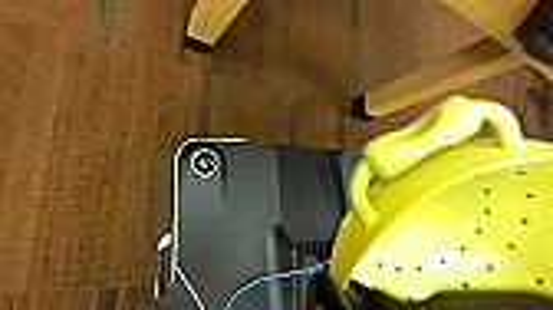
nearer of the spot at (41,255) and the yellow desk leg located at (429,77): the spot at (41,255)
the spot at (44,166) distance to camera: 72.3 centimeters
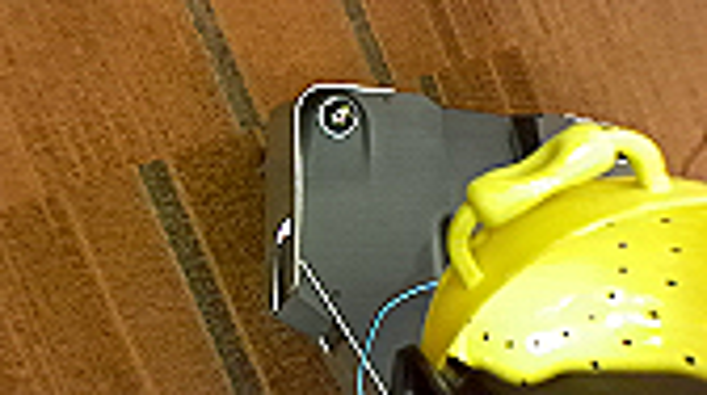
nearer of the spot at (448,199) and the spot at (599,367): the spot at (599,367)
the spot at (39,98) distance to camera: 66.6 centimeters
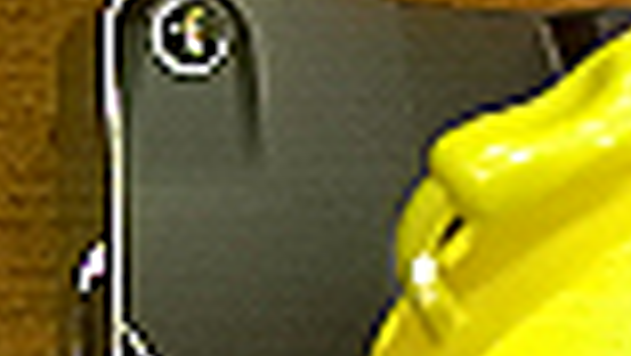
nearer of the spot at (497,190) and the spot at (141,28): the spot at (497,190)
the spot at (238,287) distance to camera: 46.7 centimeters
